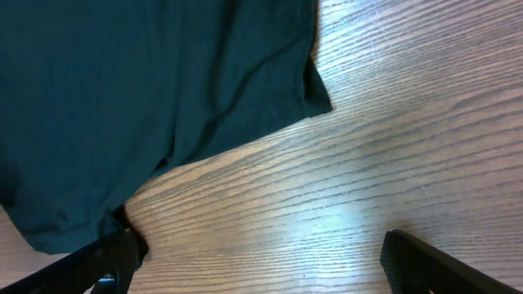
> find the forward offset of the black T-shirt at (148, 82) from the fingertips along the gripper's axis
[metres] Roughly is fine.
about 0.22 metres
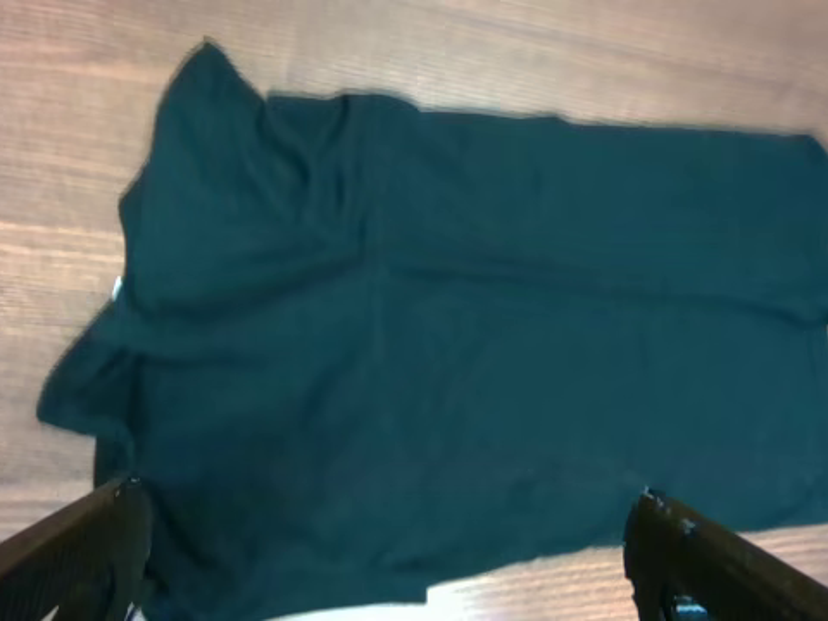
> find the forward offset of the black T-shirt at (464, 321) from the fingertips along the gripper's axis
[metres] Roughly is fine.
about 0.30 metres
